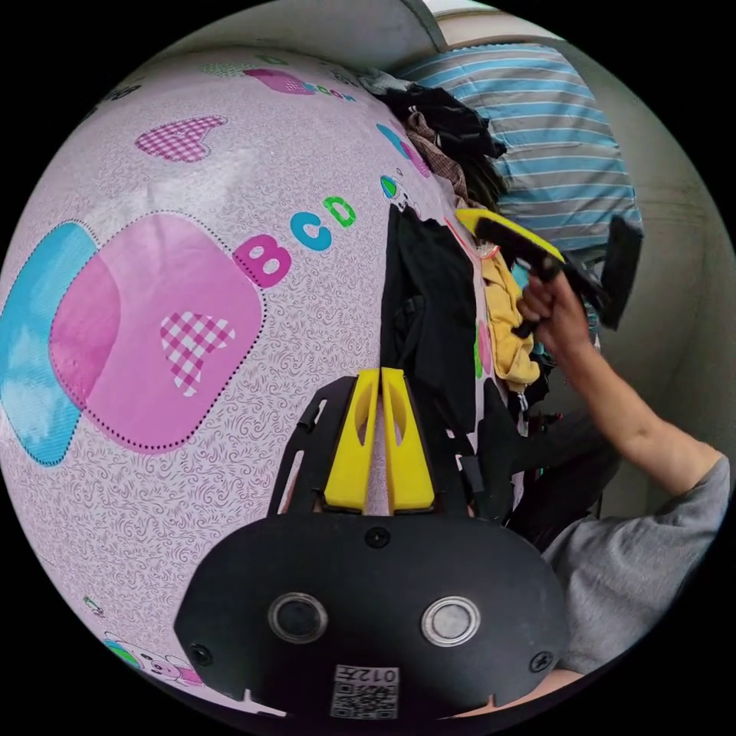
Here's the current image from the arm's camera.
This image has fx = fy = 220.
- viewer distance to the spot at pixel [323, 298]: 8.4 in
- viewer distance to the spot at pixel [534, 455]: 15.9 in
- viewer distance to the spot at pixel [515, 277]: 33.4 in
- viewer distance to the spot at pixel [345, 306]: 9.3 in
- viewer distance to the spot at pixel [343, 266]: 9.4 in
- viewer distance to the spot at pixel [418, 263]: 12.8 in
